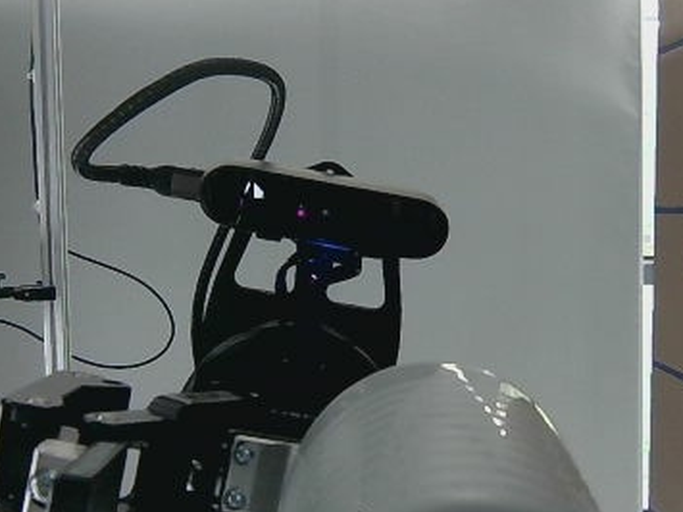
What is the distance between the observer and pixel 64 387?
305 mm

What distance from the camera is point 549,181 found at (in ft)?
7.049

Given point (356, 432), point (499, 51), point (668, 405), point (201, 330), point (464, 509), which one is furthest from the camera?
point (499, 51)

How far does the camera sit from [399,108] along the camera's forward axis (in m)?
2.129

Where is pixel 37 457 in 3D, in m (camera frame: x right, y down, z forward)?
(-0.094, 0.062, 0.280)

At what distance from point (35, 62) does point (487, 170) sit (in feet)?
3.776

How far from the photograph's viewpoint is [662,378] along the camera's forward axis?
1.324 metres

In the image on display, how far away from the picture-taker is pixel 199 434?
0.295 metres

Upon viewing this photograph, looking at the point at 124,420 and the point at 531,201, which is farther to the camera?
the point at 531,201

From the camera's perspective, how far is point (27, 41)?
1.313 meters

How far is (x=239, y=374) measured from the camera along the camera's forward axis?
32.8cm

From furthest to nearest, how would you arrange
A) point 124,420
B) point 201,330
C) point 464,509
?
point 201,330 > point 124,420 > point 464,509

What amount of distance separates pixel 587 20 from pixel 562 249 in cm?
54.8

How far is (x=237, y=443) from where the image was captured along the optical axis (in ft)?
0.976

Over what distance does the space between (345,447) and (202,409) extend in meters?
0.118

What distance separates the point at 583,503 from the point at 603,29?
6.916ft

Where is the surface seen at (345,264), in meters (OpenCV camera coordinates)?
(0.002, 0.003, 0.332)

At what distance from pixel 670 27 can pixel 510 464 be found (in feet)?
4.097

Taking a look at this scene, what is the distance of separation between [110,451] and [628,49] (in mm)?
2060

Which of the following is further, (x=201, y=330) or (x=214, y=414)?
(x=201, y=330)

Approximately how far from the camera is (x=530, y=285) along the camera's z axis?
2176 millimetres

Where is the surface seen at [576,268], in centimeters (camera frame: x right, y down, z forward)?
(57.7, 3.1, 217.0)

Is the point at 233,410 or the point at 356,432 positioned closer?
the point at 356,432
